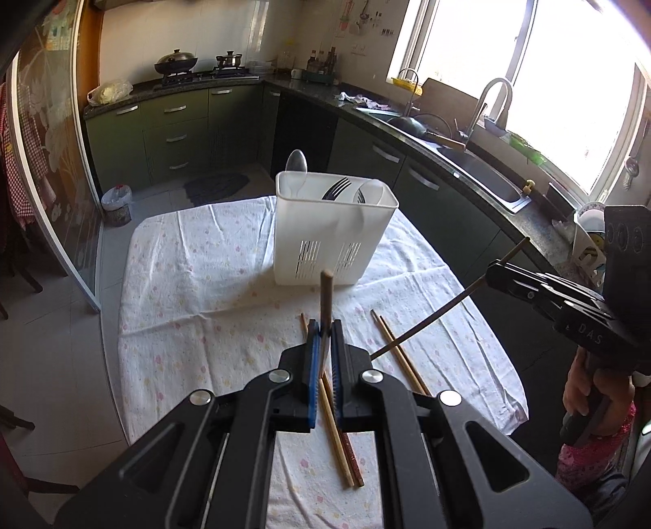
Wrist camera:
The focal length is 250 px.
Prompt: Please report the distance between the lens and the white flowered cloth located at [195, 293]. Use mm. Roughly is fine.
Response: About 328 millimetres.

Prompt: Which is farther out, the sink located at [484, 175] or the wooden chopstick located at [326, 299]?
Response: The sink.

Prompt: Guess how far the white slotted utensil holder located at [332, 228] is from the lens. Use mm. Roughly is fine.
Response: About 291 millimetres.

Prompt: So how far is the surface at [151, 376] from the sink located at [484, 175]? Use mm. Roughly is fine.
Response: About 1258 millimetres.

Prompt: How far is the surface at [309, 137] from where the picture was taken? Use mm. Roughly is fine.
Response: About 1188 millimetres.

